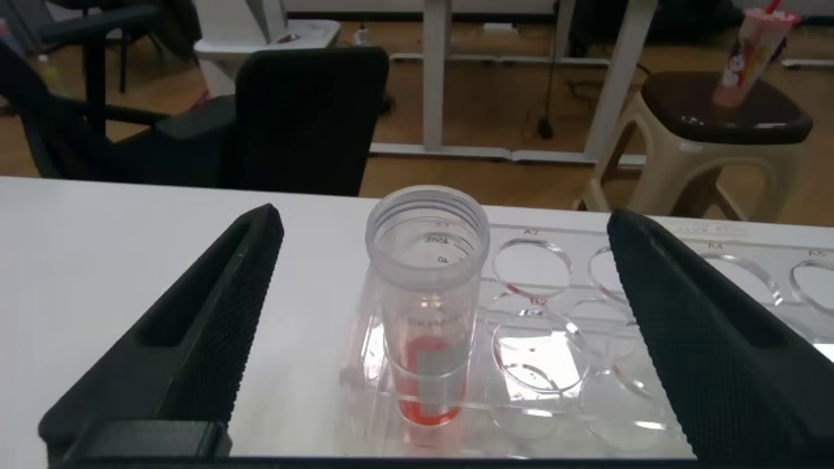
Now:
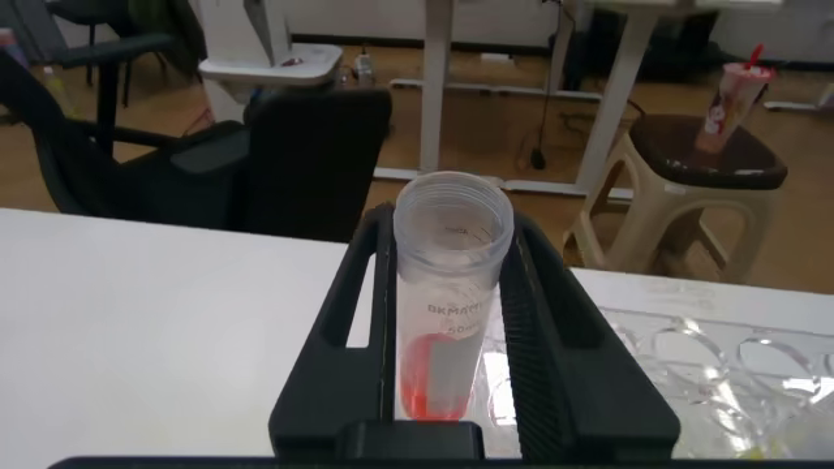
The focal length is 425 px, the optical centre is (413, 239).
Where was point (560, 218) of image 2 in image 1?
[570, 186]
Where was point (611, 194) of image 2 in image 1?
[622, 160]
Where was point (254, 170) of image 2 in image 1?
[244, 134]
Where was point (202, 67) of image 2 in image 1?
[197, 47]
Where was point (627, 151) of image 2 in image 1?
[639, 111]
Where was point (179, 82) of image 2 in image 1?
[176, 66]
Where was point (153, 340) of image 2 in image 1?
[125, 301]
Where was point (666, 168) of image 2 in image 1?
[681, 126]
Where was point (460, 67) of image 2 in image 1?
[462, 38]
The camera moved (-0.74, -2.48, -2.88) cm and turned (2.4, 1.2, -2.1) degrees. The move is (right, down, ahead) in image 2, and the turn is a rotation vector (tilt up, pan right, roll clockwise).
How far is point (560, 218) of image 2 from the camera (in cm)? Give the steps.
Match in image 1: (570, 186)
Lens distortion: small
Corrected for the turn = (570, 186) rotated by (-2.4, -1.2, 2.1) degrees = (561, 210)
Shift in y = 210 - 218 = -8 px, too small to triangulate
Depth: about 151.6 cm
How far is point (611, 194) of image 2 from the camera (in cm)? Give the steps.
Match in image 1: (622, 160)
Lens distortion: small
Corrected for the turn = (622, 160) rotated by (-2.4, -1.2, 2.1) degrees = (612, 186)
Shift in y = 186 - 194 = -8 px, too small to triangulate
Depth: about 159.2 cm
